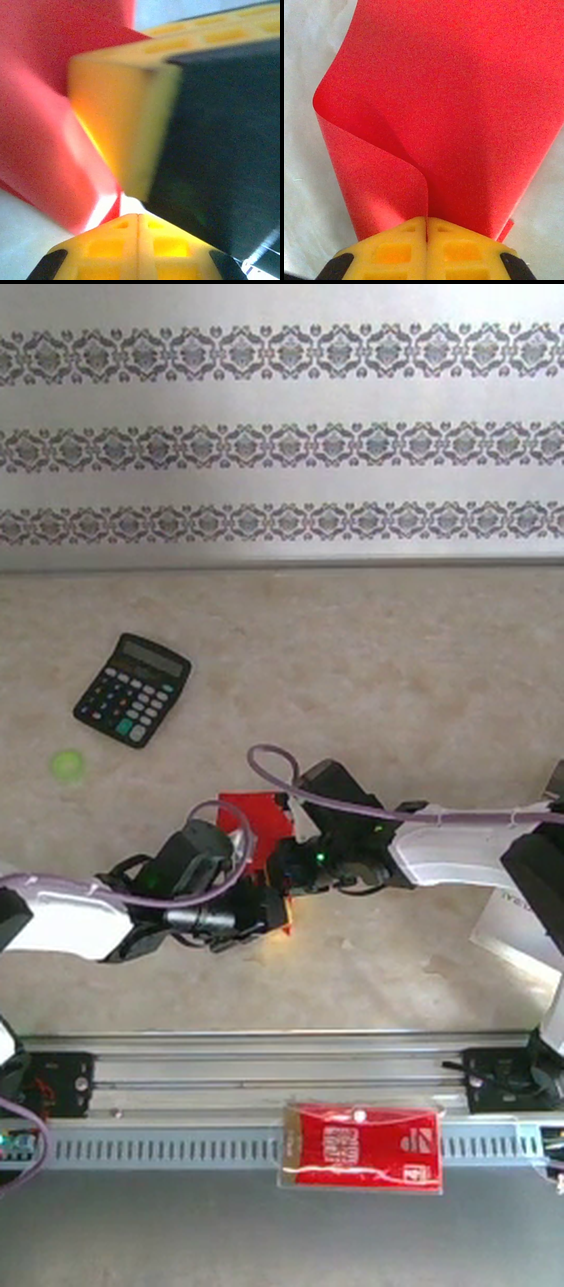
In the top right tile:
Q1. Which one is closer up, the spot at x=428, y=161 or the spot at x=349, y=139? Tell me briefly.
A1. Closer: the spot at x=428, y=161

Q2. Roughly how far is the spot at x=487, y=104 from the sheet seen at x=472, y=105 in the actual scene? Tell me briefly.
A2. Close to 0.5 centimetres.

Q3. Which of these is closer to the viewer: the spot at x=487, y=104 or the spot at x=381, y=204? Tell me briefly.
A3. That would be the spot at x=487, y=104.

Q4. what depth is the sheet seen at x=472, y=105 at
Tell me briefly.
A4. The camera is 8.0 centimetres from the sheet seen at x=472, y=105.

